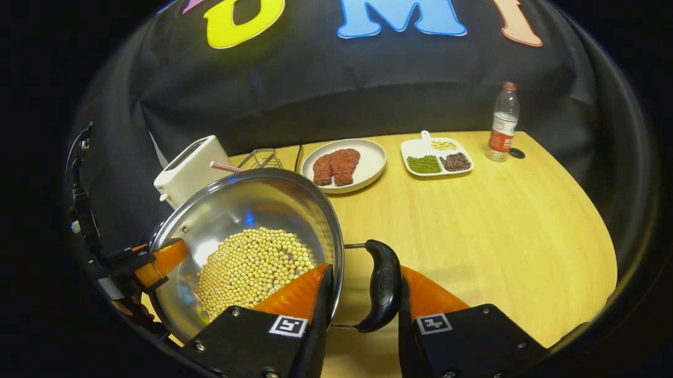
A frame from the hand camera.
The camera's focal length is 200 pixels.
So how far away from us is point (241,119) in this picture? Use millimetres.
606 millimetres.
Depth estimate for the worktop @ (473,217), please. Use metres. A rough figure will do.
0.29 metres from the camera.
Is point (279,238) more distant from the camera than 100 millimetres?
Yes
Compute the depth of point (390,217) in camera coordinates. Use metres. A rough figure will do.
That's 0.35 metres.
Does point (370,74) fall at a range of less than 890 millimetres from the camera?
Yes
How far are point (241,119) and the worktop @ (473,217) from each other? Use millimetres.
Just about 745 millimetres.
